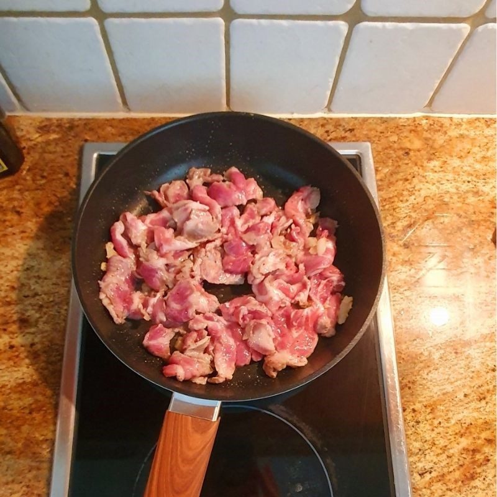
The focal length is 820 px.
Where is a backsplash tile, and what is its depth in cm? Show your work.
Position in the image: (394, 66)
Endpoints: (331, 103), (468, 26)
Size in the image = √((468 - 331)² + (103 - 26)²) = 157 px
Actual size ≈ 14.2 cm
Depth = focal length · actual size / size in the image = 820 · 14.2 / 157 = 74.2 cm
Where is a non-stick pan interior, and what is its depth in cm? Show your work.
Position in the image: (276, 179)
Endpoints: (77, 222), (381, 239)
Size in the image = √((381 - 77)² + (239 - 222)²) = 304 px
Actual size ≈ 27.4 cm
Depth = focal length · actual size / size in the image = 820 · 27.4 / 304 = 73.9 cm
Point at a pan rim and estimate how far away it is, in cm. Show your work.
Position in the image: (227, 116)
Endpoints: (108, 166), (354, 345)
Size in the image = √((354 - 108)² + (345 - 166)²) = 304 px
Actual size ≈ 25.4 cm
Depth = focal length · actual size / size in the image = 820 · 25.4 / 304 = 68.5 cm
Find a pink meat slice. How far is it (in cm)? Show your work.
Position in the image: (292, 339)
Endpoints: (273, 377), (307, 307)
Size in the image = √((307 - 273)² + (377 - 307)²) = 78 px
Actual size ≈ 6.7 cm
Depth = focal length · actual size / size in the image = 820 · 6.7 / 78 = 70.4 cm
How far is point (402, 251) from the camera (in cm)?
75.4
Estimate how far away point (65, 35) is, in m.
0.691
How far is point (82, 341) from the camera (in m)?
0.702
